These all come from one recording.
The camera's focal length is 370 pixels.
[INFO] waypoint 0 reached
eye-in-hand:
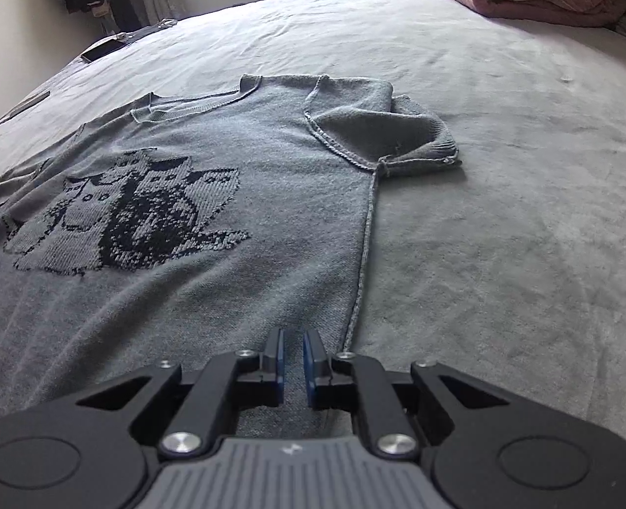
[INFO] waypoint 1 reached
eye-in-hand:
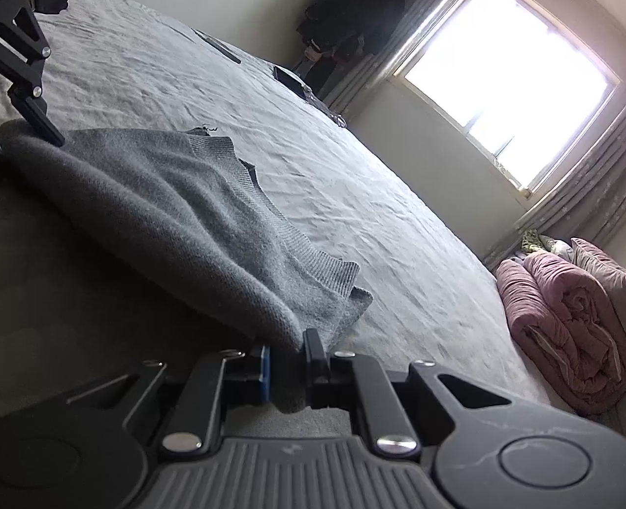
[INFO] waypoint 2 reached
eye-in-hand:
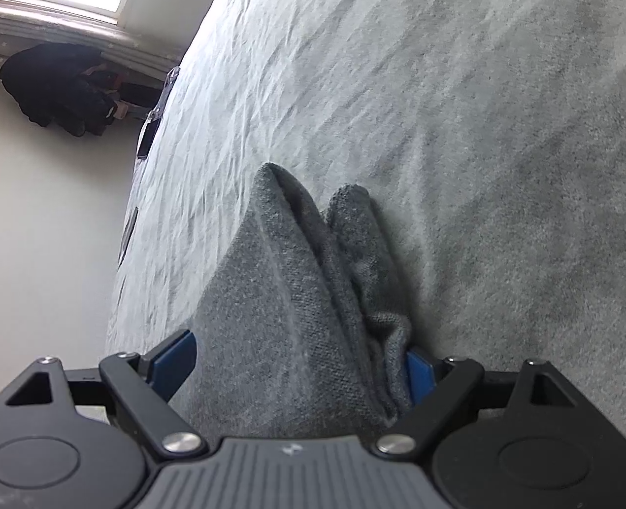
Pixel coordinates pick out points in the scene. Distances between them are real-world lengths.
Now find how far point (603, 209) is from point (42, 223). 2295 millimetres.
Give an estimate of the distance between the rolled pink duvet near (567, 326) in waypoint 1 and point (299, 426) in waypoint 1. 1011 millimetres.
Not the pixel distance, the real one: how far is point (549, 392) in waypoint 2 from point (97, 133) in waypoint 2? 2746 millimetres.
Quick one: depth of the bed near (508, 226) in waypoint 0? 212 millimetres.
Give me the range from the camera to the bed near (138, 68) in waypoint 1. 455 millimetres.
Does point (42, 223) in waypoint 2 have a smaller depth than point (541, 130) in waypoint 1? Yes.
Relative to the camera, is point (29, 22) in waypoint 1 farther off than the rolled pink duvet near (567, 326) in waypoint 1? No.
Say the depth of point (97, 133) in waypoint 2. 2151 millimetres.
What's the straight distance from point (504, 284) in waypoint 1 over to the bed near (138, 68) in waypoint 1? 1314 millimetres.
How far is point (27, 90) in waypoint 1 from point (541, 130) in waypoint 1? 2965 millimetres.
